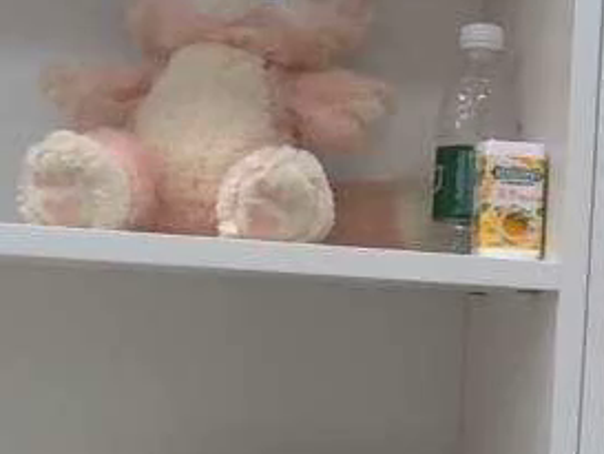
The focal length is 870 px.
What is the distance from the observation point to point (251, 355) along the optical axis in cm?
75.2

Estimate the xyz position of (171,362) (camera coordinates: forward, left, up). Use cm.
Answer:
(74.7, 10.9, -11.6)

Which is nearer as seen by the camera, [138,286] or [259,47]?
[259,47]

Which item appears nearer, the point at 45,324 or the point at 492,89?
the point at 492,89

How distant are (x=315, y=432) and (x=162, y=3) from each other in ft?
1.217

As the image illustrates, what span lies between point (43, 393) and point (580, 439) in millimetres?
446

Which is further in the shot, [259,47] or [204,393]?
[204,393]

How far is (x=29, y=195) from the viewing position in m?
0.561

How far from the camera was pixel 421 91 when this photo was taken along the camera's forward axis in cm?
77.8

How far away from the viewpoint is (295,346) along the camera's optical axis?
0.754 m

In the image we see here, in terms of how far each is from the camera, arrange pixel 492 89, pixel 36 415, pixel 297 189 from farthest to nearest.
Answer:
pixel 36 415 → pixel 492 89 → pixel 297 189

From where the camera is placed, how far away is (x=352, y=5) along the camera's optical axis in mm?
701

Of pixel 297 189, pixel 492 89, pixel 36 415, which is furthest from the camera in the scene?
pixel 36 415

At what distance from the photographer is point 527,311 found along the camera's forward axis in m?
0.590

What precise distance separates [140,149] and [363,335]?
0.266m

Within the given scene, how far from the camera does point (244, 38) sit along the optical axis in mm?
656

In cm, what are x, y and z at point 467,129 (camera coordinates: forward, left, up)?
(63.1, -12.2, 7.1)

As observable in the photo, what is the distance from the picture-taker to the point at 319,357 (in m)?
0.754

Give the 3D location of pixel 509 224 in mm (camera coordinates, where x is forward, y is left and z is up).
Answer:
(562, -137, 1)

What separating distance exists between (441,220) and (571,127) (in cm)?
13.3

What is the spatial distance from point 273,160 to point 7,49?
334 millimetres

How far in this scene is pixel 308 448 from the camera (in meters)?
0.748

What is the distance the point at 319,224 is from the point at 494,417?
9.02 inches
